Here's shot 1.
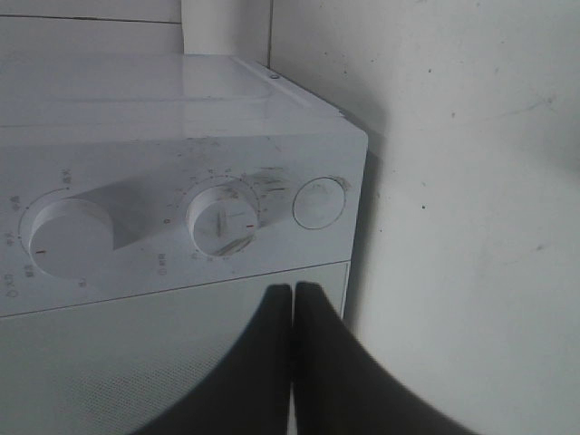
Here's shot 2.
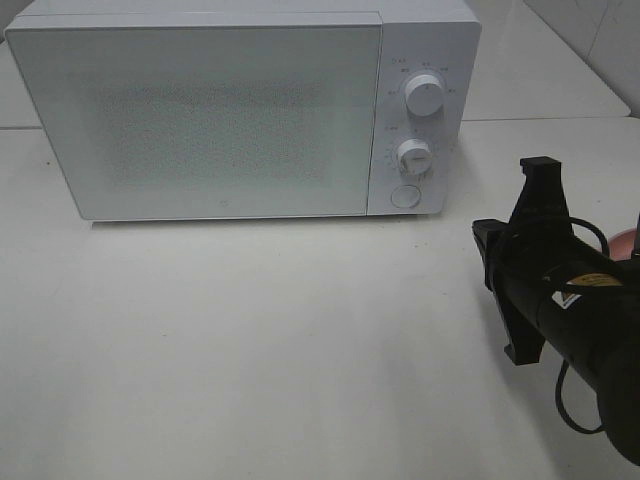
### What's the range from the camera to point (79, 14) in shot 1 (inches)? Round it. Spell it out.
Thirty-five inches

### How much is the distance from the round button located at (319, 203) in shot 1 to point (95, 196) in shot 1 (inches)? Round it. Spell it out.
Five inches

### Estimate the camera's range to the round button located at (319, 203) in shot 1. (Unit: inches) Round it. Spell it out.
Eleven inches

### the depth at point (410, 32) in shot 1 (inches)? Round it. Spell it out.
Ten inches

